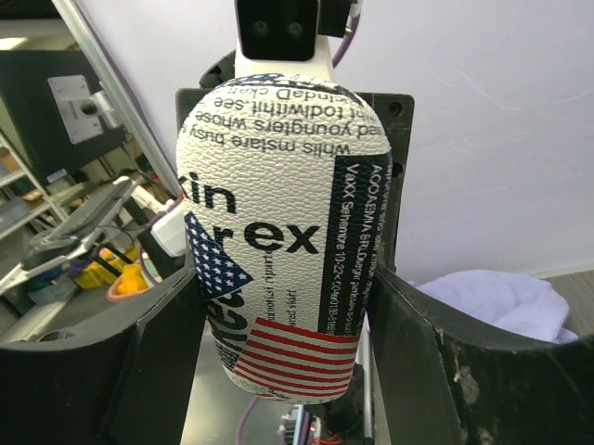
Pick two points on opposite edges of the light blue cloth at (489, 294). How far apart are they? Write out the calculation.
True size ≈ 20.7 cm
Opposite edges: (437, 279), (566, 318)
Size in the image = √((566 − 437)² + (318 − 279)²) = 135 px
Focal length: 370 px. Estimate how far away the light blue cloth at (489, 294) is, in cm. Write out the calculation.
Distance = focal length × true size / size in the image = 370 × 20.7 / 135 = 56.7 cm
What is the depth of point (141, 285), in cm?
88.2
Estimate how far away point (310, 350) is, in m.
0.128
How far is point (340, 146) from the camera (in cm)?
9.0
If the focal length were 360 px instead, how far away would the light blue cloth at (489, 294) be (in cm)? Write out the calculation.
Distance = focal length × true size / size in the image = 360 × 20.7 / 135 = 55.2 cm
